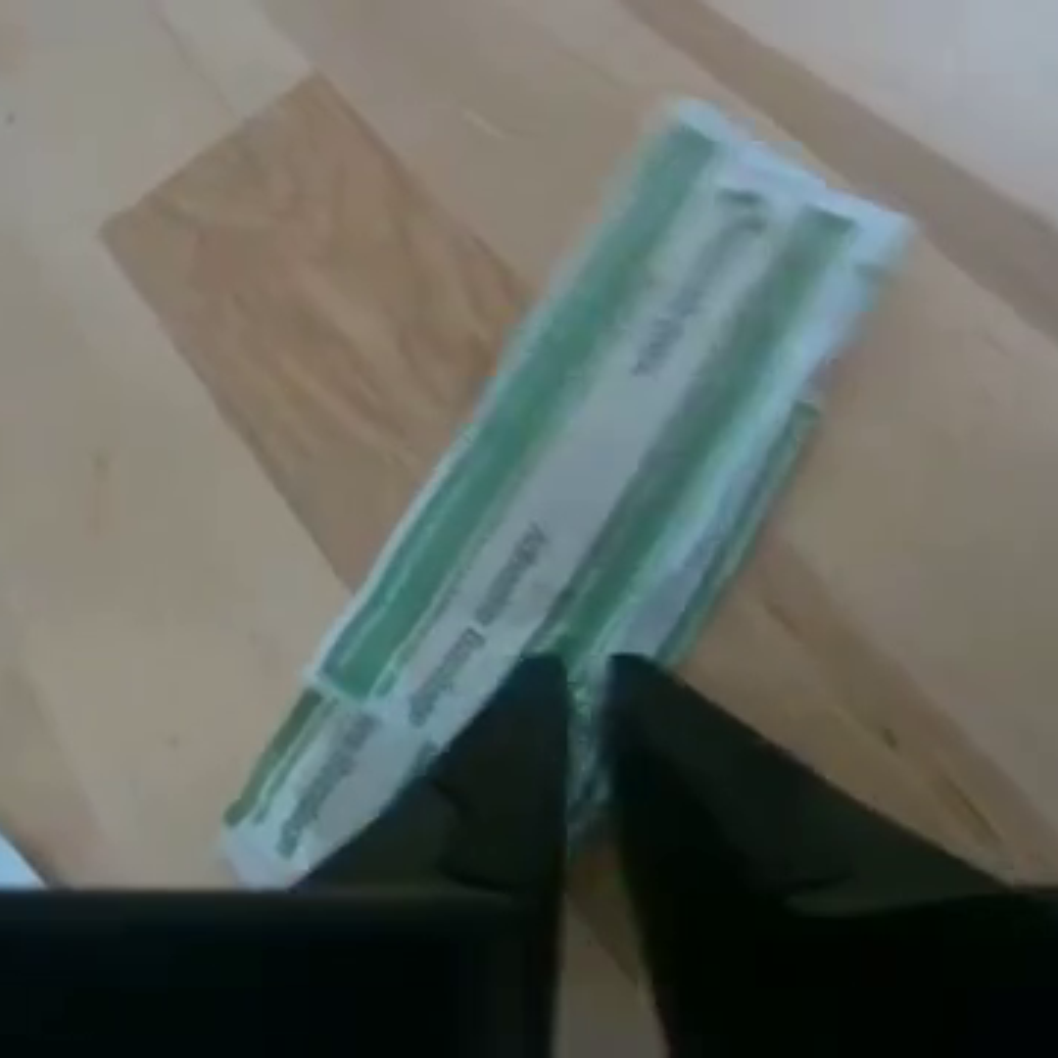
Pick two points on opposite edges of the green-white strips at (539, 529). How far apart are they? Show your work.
Real size ≈ 3.9 cm
Edges: (438, 471), (697, 621)
Apparent size = √((697 - 438)² + (621 - 471)²) = 299 px
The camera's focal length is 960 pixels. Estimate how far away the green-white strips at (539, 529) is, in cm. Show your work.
Depth = focal length × real size / apparent size = 960 × 3.9 / 299 = 12.5 cm
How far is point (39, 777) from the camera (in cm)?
12.4
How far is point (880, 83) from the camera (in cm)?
13.6
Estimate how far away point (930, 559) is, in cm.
11.1
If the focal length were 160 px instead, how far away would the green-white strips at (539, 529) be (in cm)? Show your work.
Depth = focal length × real size / apparent size = 160 × 3.9 / 299 = 2.1 cm
